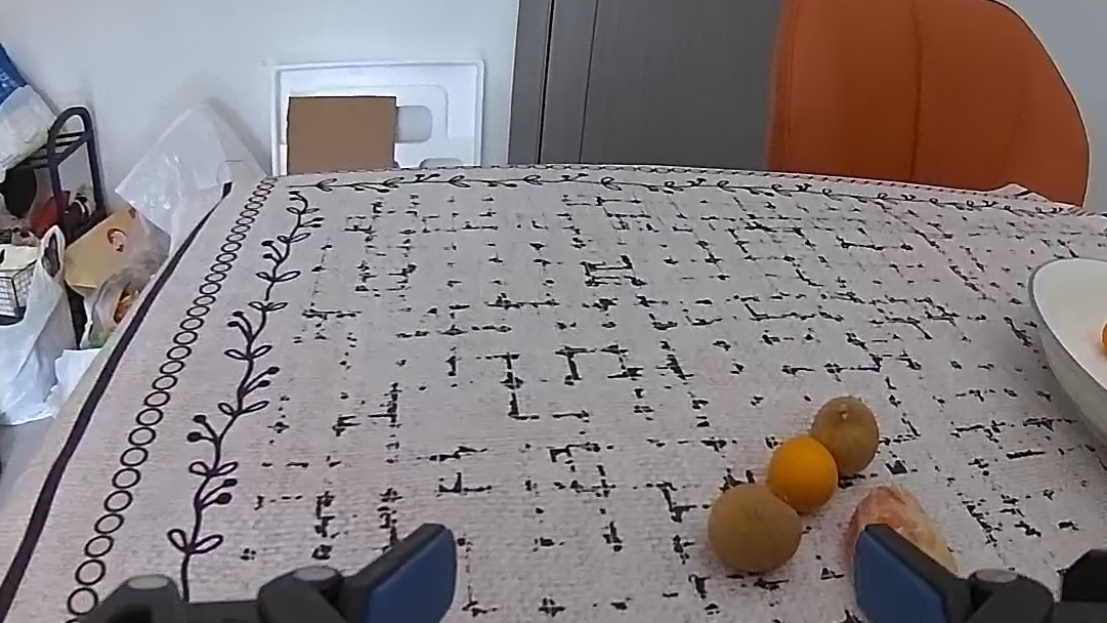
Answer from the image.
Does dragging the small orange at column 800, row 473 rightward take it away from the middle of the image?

yes

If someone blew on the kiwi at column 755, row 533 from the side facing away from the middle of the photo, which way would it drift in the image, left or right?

left

